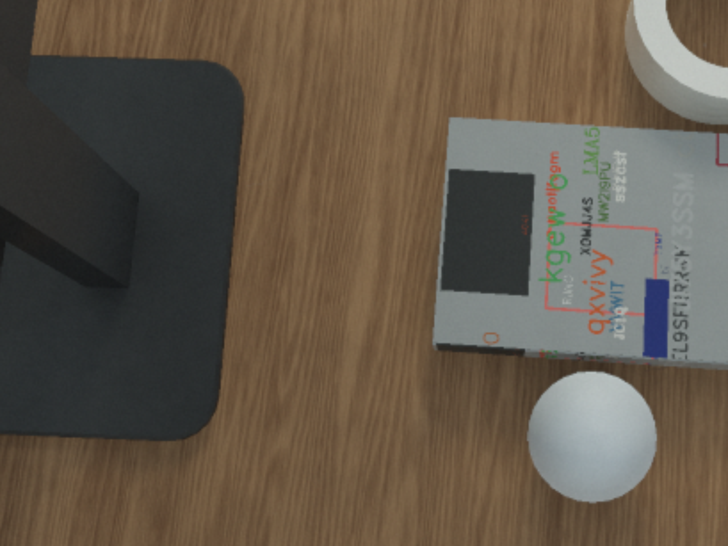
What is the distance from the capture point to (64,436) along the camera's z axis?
72.4 cm

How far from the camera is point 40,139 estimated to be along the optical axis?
581 mm

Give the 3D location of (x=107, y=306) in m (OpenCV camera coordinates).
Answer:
(-0.142, 0.018, 0.733)

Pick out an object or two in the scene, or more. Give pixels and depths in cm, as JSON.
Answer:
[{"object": "ball", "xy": [591, 436], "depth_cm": 64.0}, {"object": "book", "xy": [613, 246], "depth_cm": 69.7}]

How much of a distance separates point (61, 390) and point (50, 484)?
0.05 metres

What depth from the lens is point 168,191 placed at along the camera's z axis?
2.437ft

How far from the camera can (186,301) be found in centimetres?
73.0

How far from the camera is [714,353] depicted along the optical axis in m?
0.68

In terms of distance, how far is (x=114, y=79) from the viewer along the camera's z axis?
2.489 ft

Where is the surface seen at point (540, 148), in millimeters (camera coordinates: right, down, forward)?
(98, -69, 711)

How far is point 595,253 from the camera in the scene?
697mm

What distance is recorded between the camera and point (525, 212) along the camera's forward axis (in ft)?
2.31
